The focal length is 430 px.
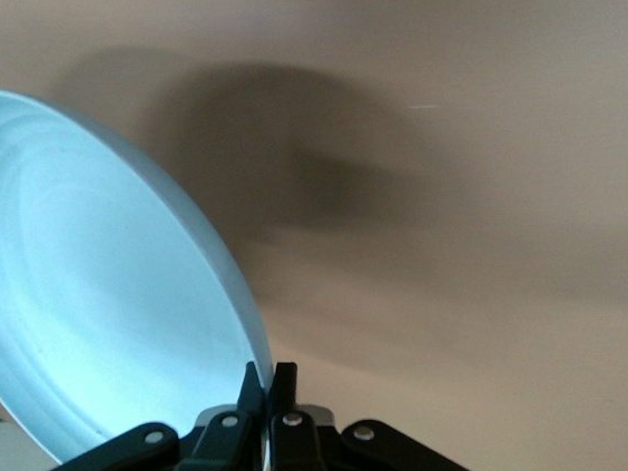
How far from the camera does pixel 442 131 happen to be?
18.3cm

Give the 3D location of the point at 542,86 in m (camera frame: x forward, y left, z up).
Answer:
(0.159, -0.084, 0.055)

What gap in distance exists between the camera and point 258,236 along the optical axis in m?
0.259

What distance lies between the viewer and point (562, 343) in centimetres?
22.8

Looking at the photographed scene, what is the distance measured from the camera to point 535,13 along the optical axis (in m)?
0.146

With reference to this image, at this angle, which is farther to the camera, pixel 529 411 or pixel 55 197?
pixel 529 411

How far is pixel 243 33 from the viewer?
18.5cm

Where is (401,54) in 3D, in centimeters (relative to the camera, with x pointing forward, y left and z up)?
(16.9, -3.4, 7.2)

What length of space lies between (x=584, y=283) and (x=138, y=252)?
0.200 meters

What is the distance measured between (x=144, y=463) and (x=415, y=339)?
19.4 cm

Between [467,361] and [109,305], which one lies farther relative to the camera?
[467,361]

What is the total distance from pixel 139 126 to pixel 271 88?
0.089 metres

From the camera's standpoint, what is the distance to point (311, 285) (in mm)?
270

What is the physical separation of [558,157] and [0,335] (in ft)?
0.912

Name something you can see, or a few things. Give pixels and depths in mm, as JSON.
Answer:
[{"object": "blue plate", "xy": [86, 292], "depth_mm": 204}]

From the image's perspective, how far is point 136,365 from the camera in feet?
0.697

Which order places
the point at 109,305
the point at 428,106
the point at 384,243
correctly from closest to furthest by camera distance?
the point at 428,106, the point at 109,305, the point at 384,243

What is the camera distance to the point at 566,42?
0.487ft
